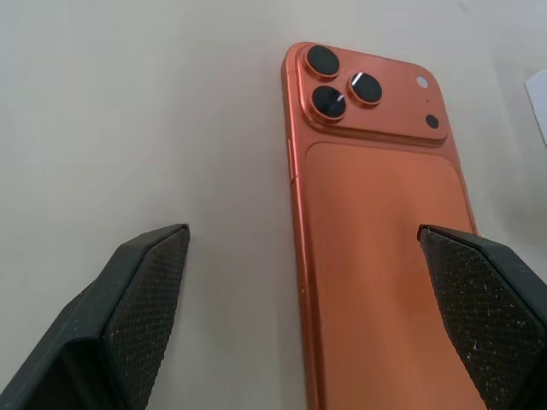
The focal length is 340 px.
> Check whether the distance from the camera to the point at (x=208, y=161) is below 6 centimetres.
no
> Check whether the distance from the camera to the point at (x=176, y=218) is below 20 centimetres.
yes
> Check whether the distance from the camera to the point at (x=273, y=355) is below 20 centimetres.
yes
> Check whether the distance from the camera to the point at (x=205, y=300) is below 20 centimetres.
yes
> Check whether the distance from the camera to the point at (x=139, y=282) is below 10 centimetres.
yes
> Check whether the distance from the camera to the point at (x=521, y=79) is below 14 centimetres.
no
